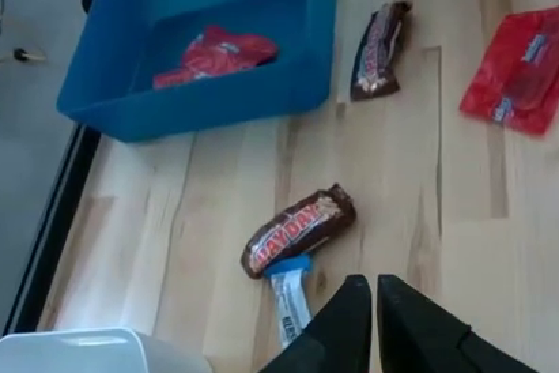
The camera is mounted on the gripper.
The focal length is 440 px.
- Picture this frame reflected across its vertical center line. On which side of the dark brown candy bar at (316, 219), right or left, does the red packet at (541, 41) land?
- left
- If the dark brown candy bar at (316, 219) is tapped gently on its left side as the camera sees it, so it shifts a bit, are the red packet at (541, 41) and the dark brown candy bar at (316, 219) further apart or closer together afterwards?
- closer together
